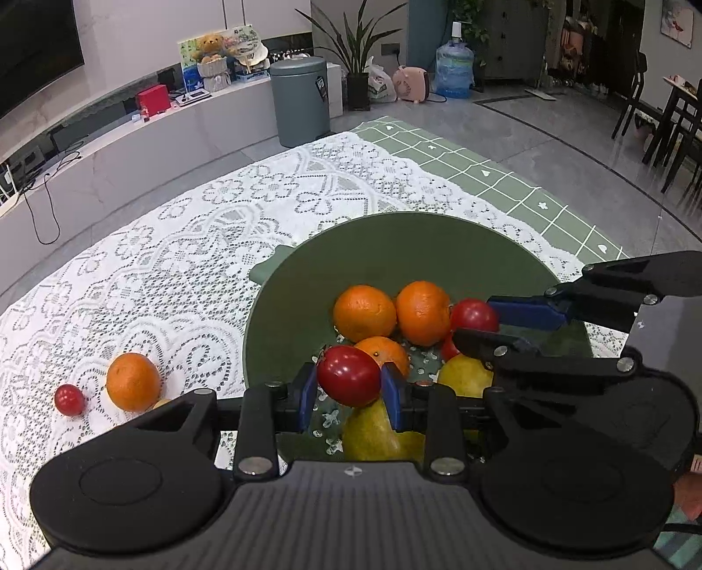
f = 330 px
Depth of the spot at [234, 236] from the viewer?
approx. 13.5 inches

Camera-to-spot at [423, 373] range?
approx. 9.3 inches

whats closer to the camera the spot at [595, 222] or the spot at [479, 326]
the spot at [479, 326]

